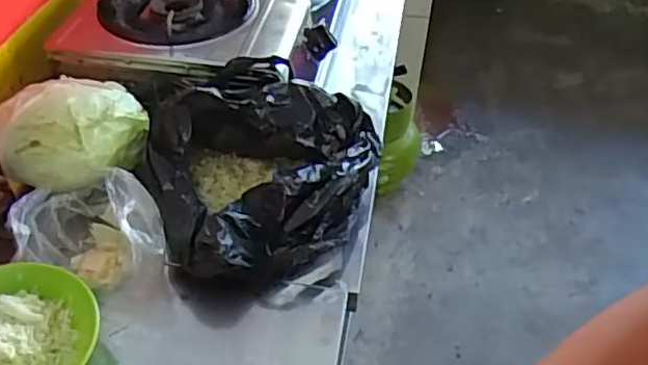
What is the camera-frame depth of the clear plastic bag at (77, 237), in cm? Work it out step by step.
Edge pixels: (9, 228), (163, 228)
True span across the line of sight ≈ 16.2 cm
Span in the image = 163 − 9 = 154 px
Focal length ≈ 650 px
Depth = focal length × true span / span in the image = 650 × 16.2 / 154 = 68.4 cm
